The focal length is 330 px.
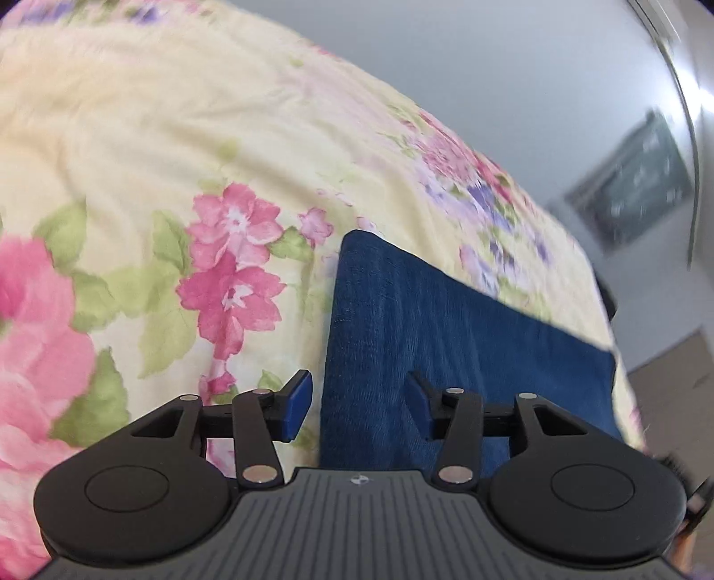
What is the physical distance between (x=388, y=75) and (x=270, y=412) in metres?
1.794

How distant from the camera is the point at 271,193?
242 mm

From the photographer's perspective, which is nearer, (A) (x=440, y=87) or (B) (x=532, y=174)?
(A) (x=440, y=87)

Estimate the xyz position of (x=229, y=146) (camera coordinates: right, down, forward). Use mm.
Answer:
(-104, -124, 235)

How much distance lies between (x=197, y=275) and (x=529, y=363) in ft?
1.083

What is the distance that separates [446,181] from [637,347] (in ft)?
9.556

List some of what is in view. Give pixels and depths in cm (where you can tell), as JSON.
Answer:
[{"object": "floral bedspread", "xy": [133, 147], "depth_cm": 18.2}, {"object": "dark hanging", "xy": [643, 178]}, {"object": "folded blue jeans", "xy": [451, 338], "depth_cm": 27.0}]

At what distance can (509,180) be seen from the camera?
2.361 ft

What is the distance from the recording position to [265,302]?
199mm

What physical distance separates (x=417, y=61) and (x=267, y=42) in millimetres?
1299

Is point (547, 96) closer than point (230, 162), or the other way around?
point (230, 162)

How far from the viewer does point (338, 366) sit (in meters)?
0.193

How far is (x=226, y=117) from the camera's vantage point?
0.251m

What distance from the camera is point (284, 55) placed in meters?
0.410

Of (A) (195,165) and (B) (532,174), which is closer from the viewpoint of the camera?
(A) (195,165)

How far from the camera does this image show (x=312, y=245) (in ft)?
0.801

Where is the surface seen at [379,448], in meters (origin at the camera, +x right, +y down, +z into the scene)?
(0.013, 0.087, 0.178)

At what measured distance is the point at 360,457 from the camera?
17.0cm
